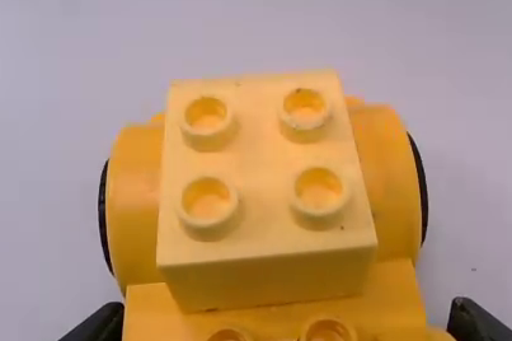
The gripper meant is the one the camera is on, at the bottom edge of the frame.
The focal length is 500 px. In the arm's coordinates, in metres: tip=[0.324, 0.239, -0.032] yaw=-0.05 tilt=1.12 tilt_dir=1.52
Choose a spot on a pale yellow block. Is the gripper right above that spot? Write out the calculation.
Pale yellow block: at (263, 177)
Going straight down, the gripper lands at: (288, 328)
Offset right in the image ≈ -0.004 m
Offset up in the image ≈ 0.011 m
Image right, in the arm's axes = (cos(yaw), sin(yaw)) = (cos(-0.05), sin(-0.05)) = (0.999, -0.050)
Image up, in the arm's axes = (-sin(yaw), cos(yaw)) = (0.050, 0.999)
Move = offset right × image right + offset up × image up = -0.004 × (0.999, -0.050) + 0.011 × (0.050, 0.999) = (-0.003, 0.011) m
New position = tip + move = (0.324, 0.239) + (-0.003, 0.011) = (0.321, 0.250) m
Distance to move = √((-0.003)² + 0.011²) = 0.011 m
Lined up (within 0.02 m)? 0.011 < 0.02, so yes
